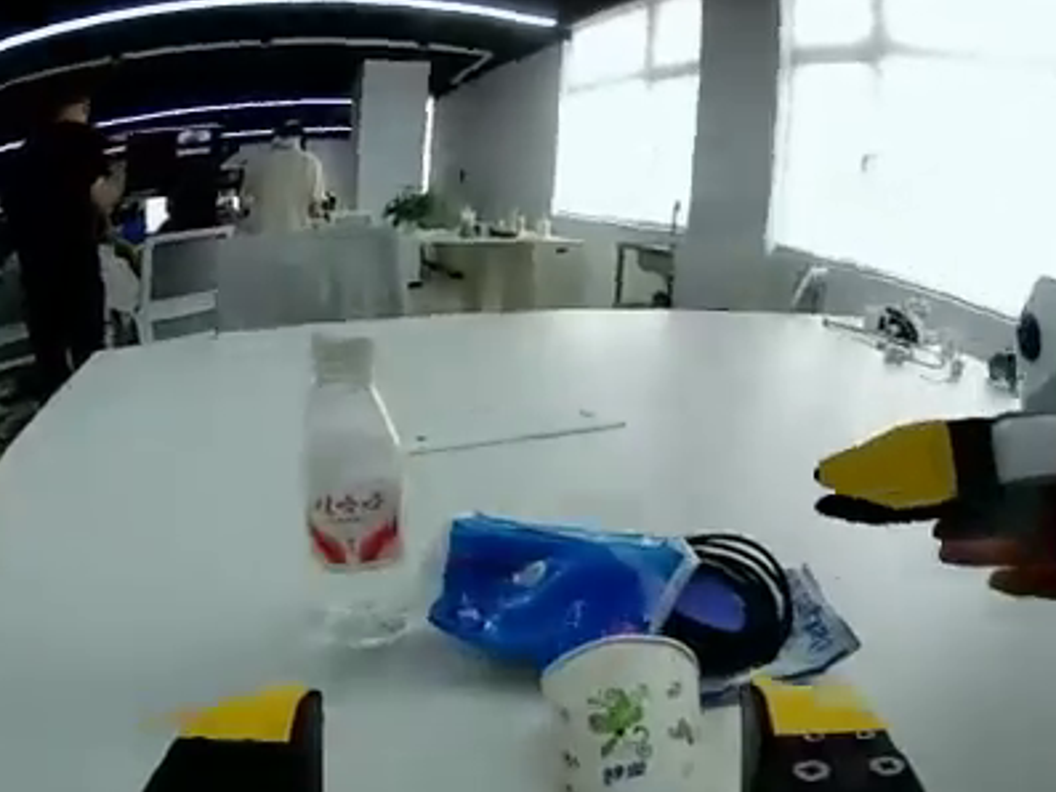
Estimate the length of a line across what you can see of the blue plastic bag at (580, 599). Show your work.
Real size ~ 12.0 cm
Edge pixels: (443, 584), (667, 610)
Size in the image = sqrt((667 - 443)**2 + (610 - 584)**2) = 226 px
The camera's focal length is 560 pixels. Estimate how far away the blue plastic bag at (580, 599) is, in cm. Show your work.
Distance from the camera = focal length * real size / size in the image = 560 * 12.0 / 226 = 29.7 cm
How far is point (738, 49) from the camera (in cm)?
246.1
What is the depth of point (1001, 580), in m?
0.185
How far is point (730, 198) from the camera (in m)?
2.839
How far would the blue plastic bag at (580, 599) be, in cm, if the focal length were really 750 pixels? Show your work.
Distance from the camera = focal length * real size / size in the image = 750 * 12.0 / 226 = 39.8 cm
